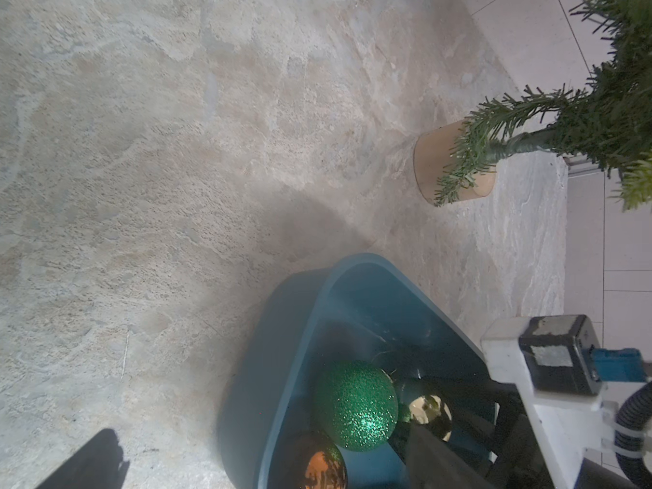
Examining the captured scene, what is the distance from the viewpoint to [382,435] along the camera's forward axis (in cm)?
21.6

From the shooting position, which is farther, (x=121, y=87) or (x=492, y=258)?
(x=492, y=258)

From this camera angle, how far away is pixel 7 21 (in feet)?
0.42

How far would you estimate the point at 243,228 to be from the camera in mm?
212

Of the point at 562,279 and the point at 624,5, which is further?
the point at 562,279

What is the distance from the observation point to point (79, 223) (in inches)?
5.64

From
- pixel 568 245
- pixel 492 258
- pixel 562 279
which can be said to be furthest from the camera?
pixel 568 245

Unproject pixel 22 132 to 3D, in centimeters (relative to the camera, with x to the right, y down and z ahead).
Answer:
(-14.2, -5.0, 12.8)

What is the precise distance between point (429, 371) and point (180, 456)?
0.24 meters

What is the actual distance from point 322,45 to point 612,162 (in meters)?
0.23

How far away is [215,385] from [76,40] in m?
0.20

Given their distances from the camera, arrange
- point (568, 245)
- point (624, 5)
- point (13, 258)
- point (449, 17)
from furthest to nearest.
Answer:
point (568, 245) → point (449, 17) → point (624, 5) → point (13, 258)

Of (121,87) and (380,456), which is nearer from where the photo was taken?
(121,87)

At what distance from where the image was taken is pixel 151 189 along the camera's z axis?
170 millimetres

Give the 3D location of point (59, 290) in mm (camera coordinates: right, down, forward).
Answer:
(-130, 21, 136)

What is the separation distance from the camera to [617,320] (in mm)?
722

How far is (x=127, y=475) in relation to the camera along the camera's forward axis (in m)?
0.15

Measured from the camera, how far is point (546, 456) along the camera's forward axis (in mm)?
209

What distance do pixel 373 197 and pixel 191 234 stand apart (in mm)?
182

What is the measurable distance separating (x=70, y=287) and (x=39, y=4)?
0.427ft

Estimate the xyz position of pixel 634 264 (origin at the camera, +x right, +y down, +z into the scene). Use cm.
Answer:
(56.6, 3.7, 73.0)

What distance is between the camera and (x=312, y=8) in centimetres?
27.1

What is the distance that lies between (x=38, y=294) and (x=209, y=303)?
0.09 m
